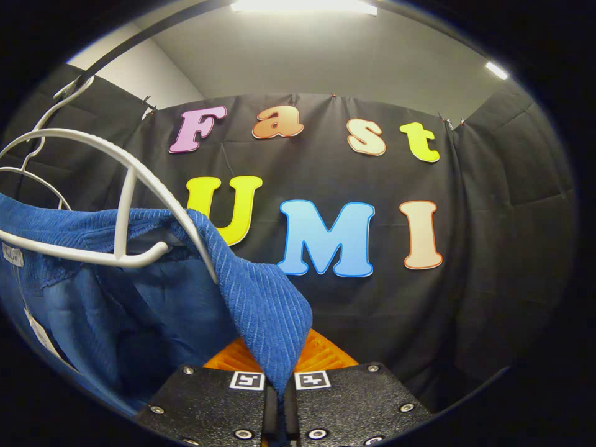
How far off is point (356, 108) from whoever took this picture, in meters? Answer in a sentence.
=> From where the picture was taken, point (356, 108) is about 0.807 meters away.
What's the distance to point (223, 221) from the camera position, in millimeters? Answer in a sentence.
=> From the viewpoint of this photo, point (223, 221) is 672 millimeters away.
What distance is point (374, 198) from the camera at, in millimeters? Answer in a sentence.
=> The camera sees point (374, 198) at a depth of 682 millimeters.
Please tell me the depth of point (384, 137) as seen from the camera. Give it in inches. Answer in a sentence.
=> The z-distance from the camera to point (384, 137) is 29.6 inches.
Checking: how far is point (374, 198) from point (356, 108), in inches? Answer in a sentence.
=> Point (374, 198) and point (356, 108) sit about 22.2 inches from each other.
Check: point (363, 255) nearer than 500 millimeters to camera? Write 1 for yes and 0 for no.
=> 0
